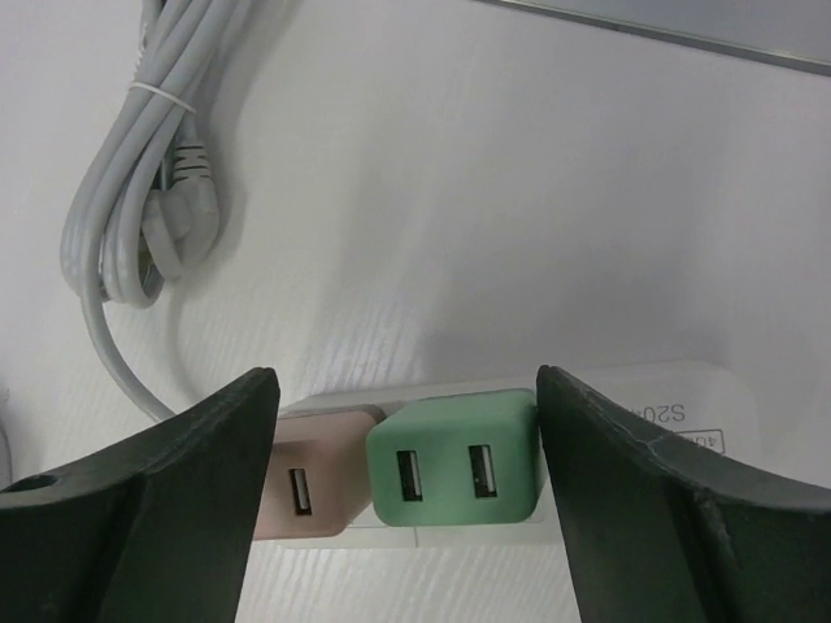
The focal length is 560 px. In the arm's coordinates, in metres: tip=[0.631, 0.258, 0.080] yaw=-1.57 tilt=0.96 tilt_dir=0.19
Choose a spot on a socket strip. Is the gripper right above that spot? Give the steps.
Socket strip: pixel (668, 404)
Where the gripper would land: (447, 366)
Gap right in the image: about 0.071 m
Gap up in the image: about -0.009 m
Image right, in the arm's axes = (cos(yaw), sin(yaw)) = (cos(-1.57), sin(-1.57)) = (0.001, -1.000)
Image up, in the arm's axes = (-sin(yaw), cos(yaw)) = (1.000, 0.001)
Move = gap right * image right + gap up * image up = 0.071 * (0.001, -1.000) + (-0.009) * (1.000, 0.001) = (-0.009, -0.071) m
Goal = tip + move = (0.631, 0.258) + (-0.009, -0.071) = (0.622, 0.187) m
Length of the move = sqrt((-0.009)^2 + (-0.071)^2) = 0.072 m
Lined up (within 0.02 m)? 0.072 >= 0.02, so no
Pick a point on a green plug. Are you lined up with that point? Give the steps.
Green plug: pixel (452, 460)
Where the gripper would land: (447, 366)
Gap right in the image: about 0.016 m
Gap up in the image: about -0.018 m
Image right, in the arm's axes = (cos(yaw), sin(yaw)) = (cos(-1.57), sin(-1.57)) = (0.001, -1.000)
Image up, in the arm's axes = (-sin(yaw), cos(yaw)) = (1.000, 0.001)
Move = gap right * image right + gap up * image up = 0.016 * (0.001, -1.000) + (-0.018) * (1.000, 0.001) = (-0.018, -0.016) m
Goal = tip + move = (0.631, 0.258) + (-0.018, -0.016) = (0.613, 0.242) m
Length of the move = sqrt((-0.018)^2 + (-0.016)^2) = 0.024 m
Lined up (within 0.02 m)? 0.024 >= 0.02, so no
